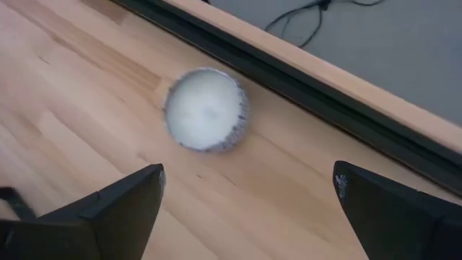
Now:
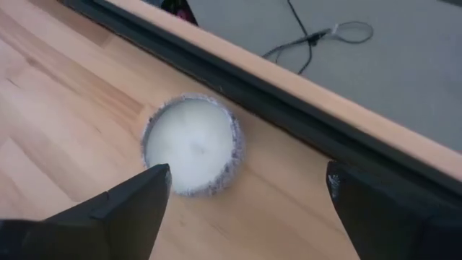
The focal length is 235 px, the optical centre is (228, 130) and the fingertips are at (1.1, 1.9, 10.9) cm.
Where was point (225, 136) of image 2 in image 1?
[233, 102]
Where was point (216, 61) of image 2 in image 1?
[224, 35]
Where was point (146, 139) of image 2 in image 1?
[166, 106]
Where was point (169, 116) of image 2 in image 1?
[185, 86]
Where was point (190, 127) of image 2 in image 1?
[204, 95]
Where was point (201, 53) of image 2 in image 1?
[209, 28]
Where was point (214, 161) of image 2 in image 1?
[224, 122]
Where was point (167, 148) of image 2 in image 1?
[185, 113]
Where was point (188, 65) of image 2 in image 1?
[200, 40]
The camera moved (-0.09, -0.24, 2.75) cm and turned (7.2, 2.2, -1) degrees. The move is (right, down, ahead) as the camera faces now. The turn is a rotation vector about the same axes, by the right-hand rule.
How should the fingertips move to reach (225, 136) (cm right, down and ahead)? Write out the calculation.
Match in image 1: (233, 102)
Lens distortion: small
With the camera's turn undone = (233, 102) rotated by (-7.2, -2.2, 1) degrees = (224, 132)
Shift in y = 132 − 136 = -4 px, too small to triangulate
Depth ≈ 13.7 cm
Right of the camera = (x − centre x) × depth / focal length = (225 − 228) × 13.7 / 235 = -0.2 cm
Down from the camera = (y − centre y) × depth / focal length = (136 − 130) × 13.7 / 235 = 0.3 cm
Offset = (right, down, depth) − fingertips = (-0.2, 0.3, 13.7) − (1.1, 1.9, 10.9) = (-1.3, -1.6, 2.8) cm
Between the fingers? no
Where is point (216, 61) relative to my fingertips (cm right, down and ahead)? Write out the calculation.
Match in image 1: (224, 35)
Lens distortion: small
With the camera's turn undone = (224, 35) rotated by (-7.2, -2.2, 1) degrees = (217, 68)
Shift in y = 68 − 61 = 7 px, too small to triangulate
Depth ≈ 16.6 cm
Right of the camera = (x − centre x) × depth / focal length = (216 − 228) × 16.6 / 235 = -0.8 cm
Down from the camera = (y − centre y) × depth / focal length = (61 − 130) × 16.6 / 235 = -4.9 cm
Offset = (right, down, depth) − fingertips = (-0.8, -4.9, 16.6) − (1.1, 1.9, 10.9) = (-1.9, -6.8, 5.7) cm
Between the fingers? no
